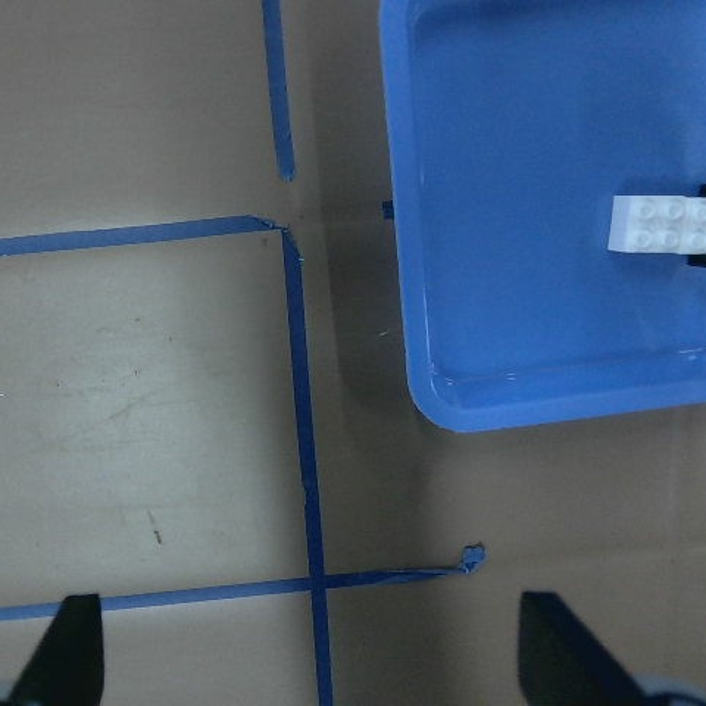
**Question:** teleop check: sideways distance from claw to the blocks @ (664, 224)? Report lengths in m. Leave out the unit. Positive means right.
**Answer:** +0.215

**Question:** How far back from the lens is the blocks @ (664, 224)? Report lengths in m. Leave out the unit.
**Answer:** 0.388

